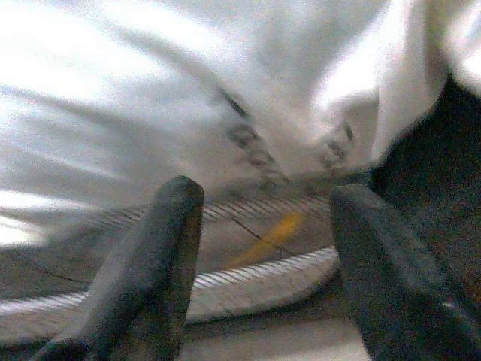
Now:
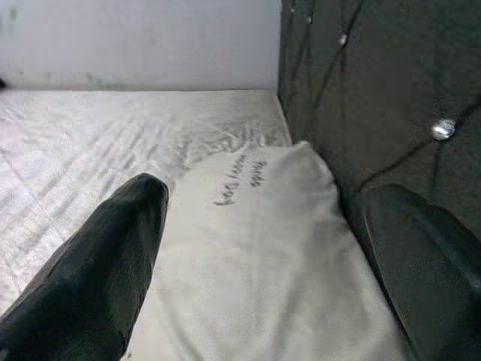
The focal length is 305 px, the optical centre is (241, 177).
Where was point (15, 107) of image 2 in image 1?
out of view
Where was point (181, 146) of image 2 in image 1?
out of view
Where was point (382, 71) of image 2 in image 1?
out of view
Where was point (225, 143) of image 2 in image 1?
out of view
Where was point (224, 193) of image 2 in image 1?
out of view
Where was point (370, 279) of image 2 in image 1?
out of view
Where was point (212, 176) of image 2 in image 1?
out of view
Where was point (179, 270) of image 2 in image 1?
out of view
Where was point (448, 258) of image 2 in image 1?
on the gripper
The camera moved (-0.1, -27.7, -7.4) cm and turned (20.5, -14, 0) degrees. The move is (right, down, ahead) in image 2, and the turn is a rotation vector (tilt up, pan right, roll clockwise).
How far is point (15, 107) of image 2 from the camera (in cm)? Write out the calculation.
Same point in image 1: out of view, so can't triangulate
Estimated depth ≈ 119.2 cm
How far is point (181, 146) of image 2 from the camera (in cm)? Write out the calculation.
Same point in image 1: out of view, so can't triangulate
Estimated depth ≈ 91.7 cm
